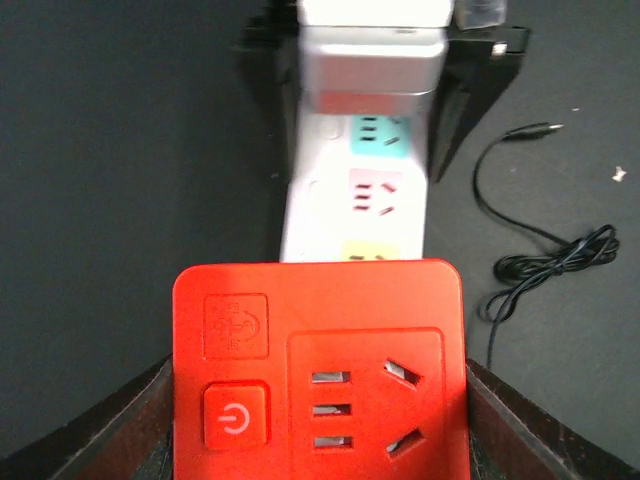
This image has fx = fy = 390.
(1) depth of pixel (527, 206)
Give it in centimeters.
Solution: 24.8 cm
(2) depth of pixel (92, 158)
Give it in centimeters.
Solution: 27.3 cm
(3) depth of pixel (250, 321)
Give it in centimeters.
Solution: 7.8 cm
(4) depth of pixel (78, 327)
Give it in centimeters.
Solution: 25.5 cm
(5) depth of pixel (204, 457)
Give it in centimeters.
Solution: 7.9 cm
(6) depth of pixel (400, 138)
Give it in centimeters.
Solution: 22.8 cm
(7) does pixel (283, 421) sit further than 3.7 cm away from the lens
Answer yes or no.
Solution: yes
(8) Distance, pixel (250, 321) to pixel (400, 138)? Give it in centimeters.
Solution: 17.9 cm
